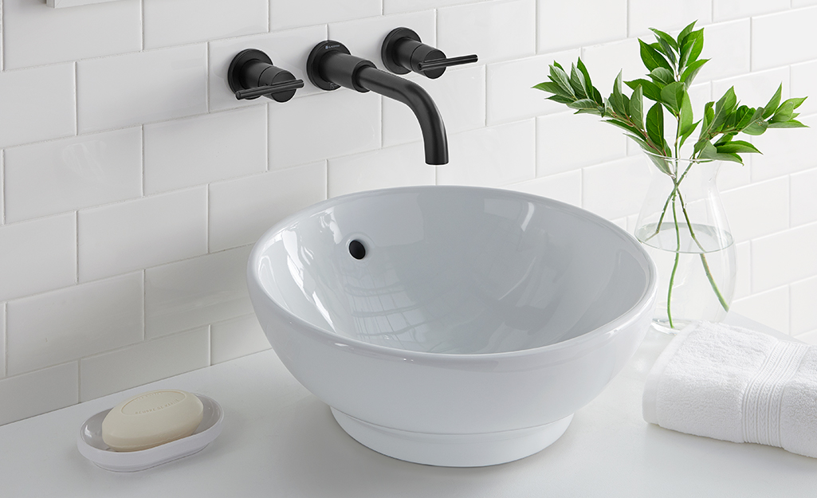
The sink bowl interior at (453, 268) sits 1.451 meters from the camera.
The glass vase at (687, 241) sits 1.500 meters from the camera.
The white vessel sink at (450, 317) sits 1.434 meters from the camera.
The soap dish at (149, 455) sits 1.239 meters from the camera.
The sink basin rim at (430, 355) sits 1.133 meters from the camera.
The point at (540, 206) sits 1.433 meters from the camera.
